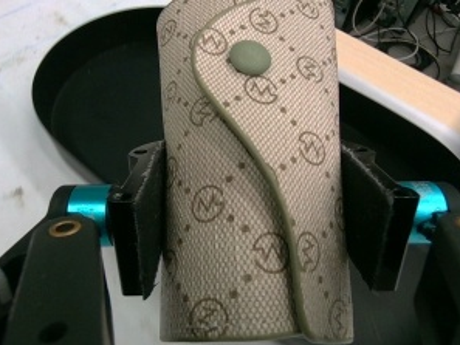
**Question:** Imagine sliding the small beige pouch near (x=253, y=170) to where the round snap near (x=250, y=56) is: how far left/right, up/down and forward/back does it go, by the camera's axes? Use meters. Use signs: + is right and up and forward.
**Answer:** (-0.001, 0.031, 0.003)

**Question:** Is the round snap under 0.024 metres across? Write 1 for yes and 0 for no.
**Answer:** 1

